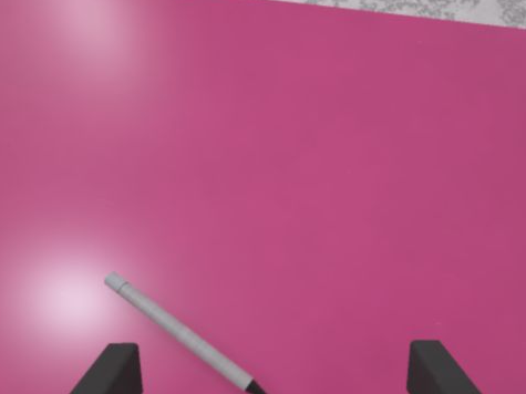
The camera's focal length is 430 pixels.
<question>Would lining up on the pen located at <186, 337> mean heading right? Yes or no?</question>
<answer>No.</answer>
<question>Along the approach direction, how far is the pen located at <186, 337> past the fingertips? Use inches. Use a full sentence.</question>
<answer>The forward offset of the pen located at <186, 337> from the gripper's fingertips along the gripper's pointing direction is 3.0 inches.</answer>
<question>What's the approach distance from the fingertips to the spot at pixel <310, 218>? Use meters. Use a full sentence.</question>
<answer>The approach-axis offset between the TCP and the spot at pixel <310, 218> is 0.135 meters.</answer>
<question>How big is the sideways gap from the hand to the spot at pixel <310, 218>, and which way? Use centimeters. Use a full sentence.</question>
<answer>The sideways correction needed to align the end effector with the spot at pixel <310, 218> is 2.5 centimeters right.</answer>
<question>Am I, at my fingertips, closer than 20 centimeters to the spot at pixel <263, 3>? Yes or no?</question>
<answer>No.</answer>
